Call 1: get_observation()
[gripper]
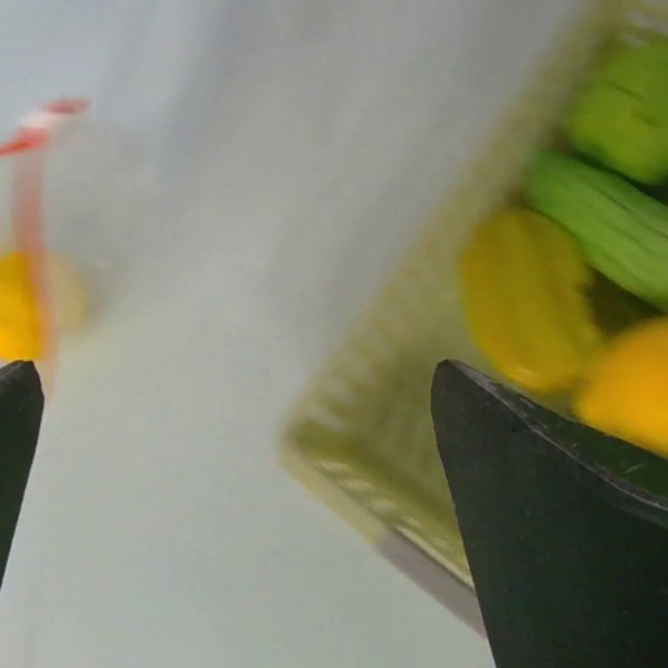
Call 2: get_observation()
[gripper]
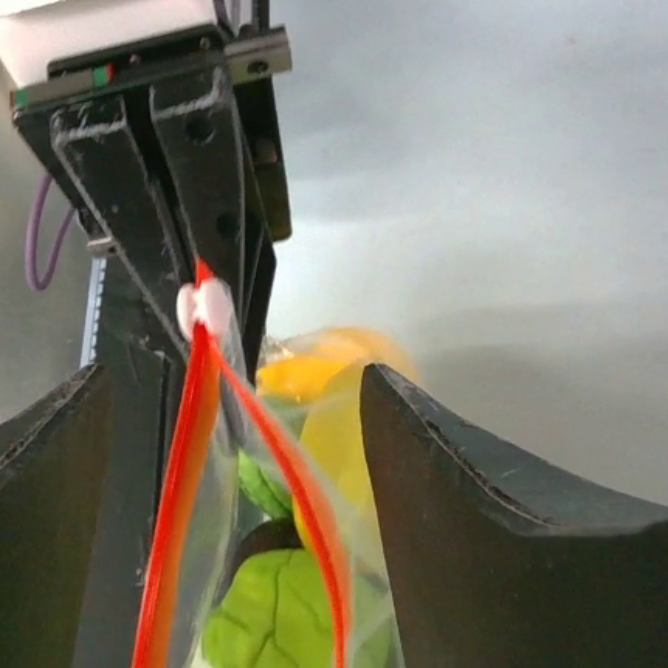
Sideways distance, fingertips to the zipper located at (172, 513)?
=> Something like 0.7 inches left.
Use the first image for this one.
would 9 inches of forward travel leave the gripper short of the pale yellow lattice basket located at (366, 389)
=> No
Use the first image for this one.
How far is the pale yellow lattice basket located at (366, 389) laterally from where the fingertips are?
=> About 2.7 inches right, I think.
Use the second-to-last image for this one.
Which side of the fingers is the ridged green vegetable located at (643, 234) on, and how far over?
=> 7.5 inches right, roughly.
